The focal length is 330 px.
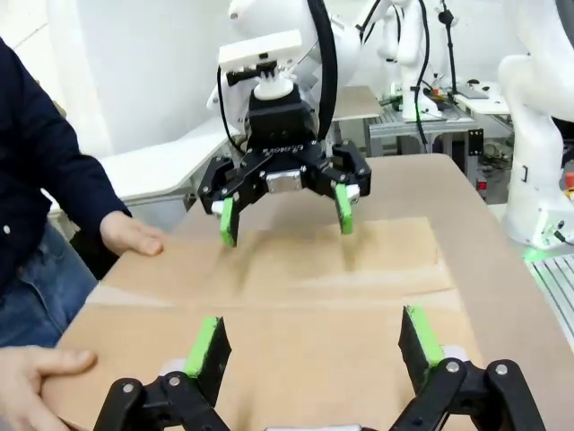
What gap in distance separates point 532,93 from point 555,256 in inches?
13.02

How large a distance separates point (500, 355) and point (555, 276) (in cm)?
36.6

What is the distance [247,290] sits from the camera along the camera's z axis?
0.270 metres

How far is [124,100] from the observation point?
5.200ft

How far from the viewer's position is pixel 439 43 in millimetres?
2335

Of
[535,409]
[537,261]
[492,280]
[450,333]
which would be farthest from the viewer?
[537,261]

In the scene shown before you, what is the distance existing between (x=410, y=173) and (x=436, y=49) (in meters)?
2.434

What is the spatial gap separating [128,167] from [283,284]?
112.5cm

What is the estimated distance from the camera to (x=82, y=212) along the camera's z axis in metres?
0.386

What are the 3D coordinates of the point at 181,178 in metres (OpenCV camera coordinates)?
(-0.306, -0.123, 0.909)

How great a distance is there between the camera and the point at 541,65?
1.302 ft

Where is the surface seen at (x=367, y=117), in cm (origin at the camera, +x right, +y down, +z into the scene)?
(40.5, -51.9, 154.9)

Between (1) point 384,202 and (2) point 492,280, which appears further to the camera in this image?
(1) point 384,202

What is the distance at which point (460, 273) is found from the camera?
1.241ft

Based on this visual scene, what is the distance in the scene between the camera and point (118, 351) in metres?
0.223

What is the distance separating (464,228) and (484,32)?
10.061 ft

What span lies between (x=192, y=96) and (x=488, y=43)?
109.70 inches

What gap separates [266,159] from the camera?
0.297 meters

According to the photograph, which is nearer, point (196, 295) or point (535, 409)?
point (535, 409)

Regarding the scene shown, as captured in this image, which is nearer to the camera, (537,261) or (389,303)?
(389,303)

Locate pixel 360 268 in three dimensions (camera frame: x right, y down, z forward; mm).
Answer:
(64, 41, 272)

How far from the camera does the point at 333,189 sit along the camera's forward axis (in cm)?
27.9

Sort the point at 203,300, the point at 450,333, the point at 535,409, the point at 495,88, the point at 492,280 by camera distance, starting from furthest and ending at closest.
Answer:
the point at 495,88
the point at 492,280
the point at 203,300
the point at 450,333
the point at 535,409
